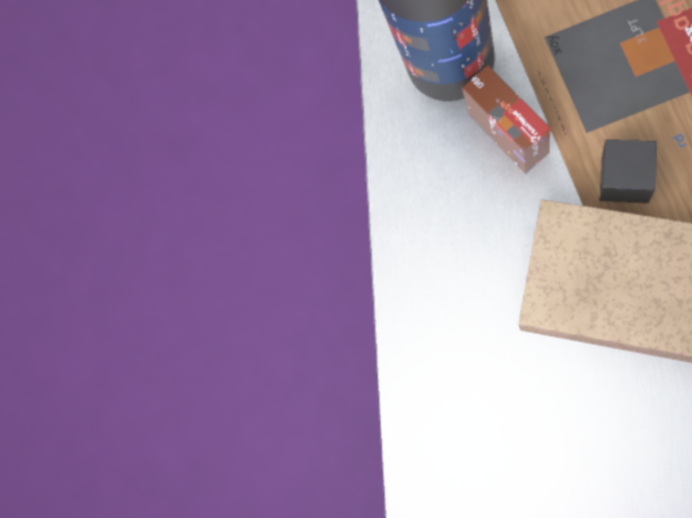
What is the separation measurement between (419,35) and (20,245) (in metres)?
1.174

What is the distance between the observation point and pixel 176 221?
59.03 inches

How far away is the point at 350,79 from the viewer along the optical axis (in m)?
1.470

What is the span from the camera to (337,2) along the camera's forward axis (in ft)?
4.952

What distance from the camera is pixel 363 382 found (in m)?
1.348

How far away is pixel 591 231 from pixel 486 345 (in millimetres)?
141

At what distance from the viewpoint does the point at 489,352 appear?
2.248ft

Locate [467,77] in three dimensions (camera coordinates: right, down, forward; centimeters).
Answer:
(11.2, -16.7, 70.1)

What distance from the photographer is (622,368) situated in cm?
65.3

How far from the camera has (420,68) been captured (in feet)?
2.248

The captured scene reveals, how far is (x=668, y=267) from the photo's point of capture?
60.6cm

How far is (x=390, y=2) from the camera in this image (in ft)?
1.920

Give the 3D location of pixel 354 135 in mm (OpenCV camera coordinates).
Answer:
(17, -229, 1445)

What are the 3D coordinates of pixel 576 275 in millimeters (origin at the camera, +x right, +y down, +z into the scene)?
(192, 14, 624)
